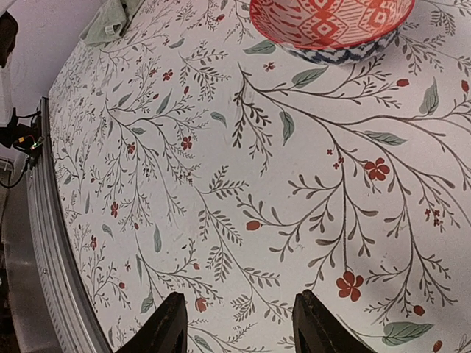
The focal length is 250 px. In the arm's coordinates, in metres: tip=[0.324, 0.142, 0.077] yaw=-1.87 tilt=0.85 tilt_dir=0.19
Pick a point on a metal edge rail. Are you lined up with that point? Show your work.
Metal edge rail: pixel (76, 323)
Spot straight below the gripper: (291, 279)
Gap right in the image ≈ -0.315 m
Gap up in the image ≈ -0.103 m
Image right, in the arm's axes = (cos(yaw), sin(yaw)) = (cos(-1.87), sin(-1.87)) = (-0.295, -0.956)
Image up, in the arm's axes = (-sin(yaw), cos(yaw)) = (0.956, -0.295)
Move = gap right × image right + gap up × image up = -0.315 × (-0.295, -0.956) + (-0.103) × (0.956, -0.295) = (-0.006, 0.332) m
Target = tip + move = (0.324, 0.142) + (-0.006, 0.332) = (0.318, 0.474) m
Length of the move = √((-0.006)² + 0.332²) = 0.332 m
Lined up (within 0.02 m)? 0.332 ≥ 0.02, so no
